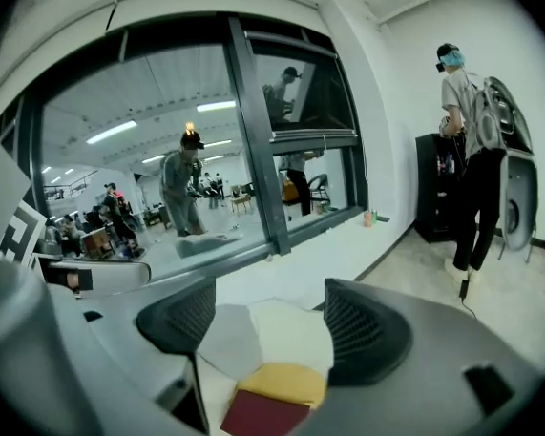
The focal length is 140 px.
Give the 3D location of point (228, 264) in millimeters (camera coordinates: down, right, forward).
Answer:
(273, -253, 795)

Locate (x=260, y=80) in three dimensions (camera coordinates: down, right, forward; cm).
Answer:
(-76.6, -6.2, 60.9)

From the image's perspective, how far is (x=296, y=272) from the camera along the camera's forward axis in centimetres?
74.6

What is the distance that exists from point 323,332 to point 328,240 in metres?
0.583

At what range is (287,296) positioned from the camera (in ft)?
2.080

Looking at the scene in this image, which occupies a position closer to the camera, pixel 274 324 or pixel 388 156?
pixel 274 324

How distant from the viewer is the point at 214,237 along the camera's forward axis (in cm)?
118.9

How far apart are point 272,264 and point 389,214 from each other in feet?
3.417

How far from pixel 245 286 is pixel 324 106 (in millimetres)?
1241

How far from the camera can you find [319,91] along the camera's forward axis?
0.773 meters

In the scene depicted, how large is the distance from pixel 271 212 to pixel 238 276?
404 millimetres

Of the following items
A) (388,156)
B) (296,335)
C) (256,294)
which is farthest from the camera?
(388,156)

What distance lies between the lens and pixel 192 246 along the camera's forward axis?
1119 mm

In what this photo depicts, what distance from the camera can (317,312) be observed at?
0.555 meters

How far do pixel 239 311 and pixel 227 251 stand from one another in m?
0.499

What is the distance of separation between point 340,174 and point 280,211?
33.58 inches

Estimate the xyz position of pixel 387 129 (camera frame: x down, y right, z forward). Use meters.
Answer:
(-0.633, 0.848, 0.780)

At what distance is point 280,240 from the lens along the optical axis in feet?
2.754

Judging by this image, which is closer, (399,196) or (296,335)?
(296,335)

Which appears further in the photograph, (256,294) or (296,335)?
(256,294)

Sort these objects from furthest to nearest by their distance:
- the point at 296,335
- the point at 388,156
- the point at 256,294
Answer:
1. the point at 388,156
2. the point at 256,294
3. the point at 296,335

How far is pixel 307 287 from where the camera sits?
0.670m

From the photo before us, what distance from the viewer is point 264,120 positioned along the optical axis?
63.7 centimetres
